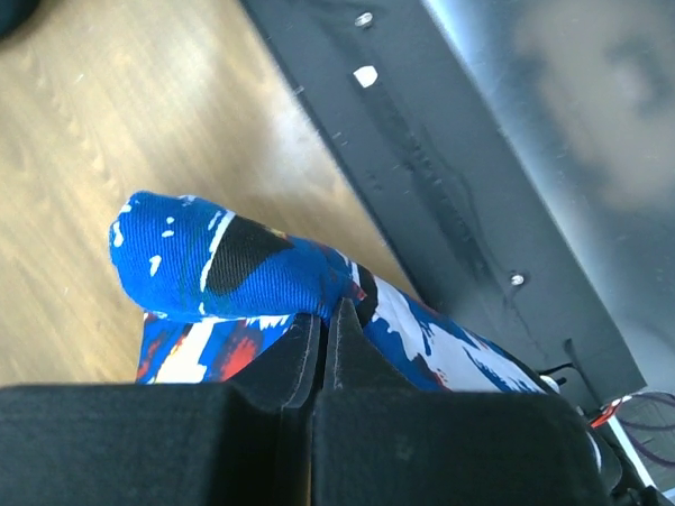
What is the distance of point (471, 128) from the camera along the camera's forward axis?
1.147 ft

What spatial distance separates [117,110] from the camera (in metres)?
0.40

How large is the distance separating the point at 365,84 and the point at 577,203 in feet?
0.65

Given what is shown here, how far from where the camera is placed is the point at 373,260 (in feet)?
1.25

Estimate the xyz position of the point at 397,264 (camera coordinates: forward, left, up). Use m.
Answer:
(0.379, -0.052, -0.010)

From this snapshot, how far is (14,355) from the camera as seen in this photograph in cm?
45.9

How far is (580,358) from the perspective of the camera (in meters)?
0.37

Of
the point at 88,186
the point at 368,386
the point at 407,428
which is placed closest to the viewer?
the point at 407,428

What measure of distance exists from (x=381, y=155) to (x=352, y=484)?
13.81 inches

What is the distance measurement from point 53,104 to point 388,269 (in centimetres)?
33.9

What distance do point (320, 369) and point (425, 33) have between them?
32.7cm

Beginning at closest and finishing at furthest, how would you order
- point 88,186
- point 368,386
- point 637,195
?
point 368,386 → point 637,195 → point 88,186

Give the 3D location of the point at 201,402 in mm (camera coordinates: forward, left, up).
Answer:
(34, 10, -12)

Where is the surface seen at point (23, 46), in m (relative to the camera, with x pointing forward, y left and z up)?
(0.398, 0.282, 0.185)

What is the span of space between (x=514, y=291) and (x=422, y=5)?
24.2 cm

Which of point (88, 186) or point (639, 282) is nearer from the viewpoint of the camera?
point (639, 282)

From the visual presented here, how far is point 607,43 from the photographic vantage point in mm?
323

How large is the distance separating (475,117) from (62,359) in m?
0.46

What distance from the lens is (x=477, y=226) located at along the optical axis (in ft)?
1.19

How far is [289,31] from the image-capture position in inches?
14.13

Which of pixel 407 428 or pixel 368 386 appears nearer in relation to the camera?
pixel 407 428

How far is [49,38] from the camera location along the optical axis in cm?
39.3

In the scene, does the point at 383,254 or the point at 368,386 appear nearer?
the point at 368,386
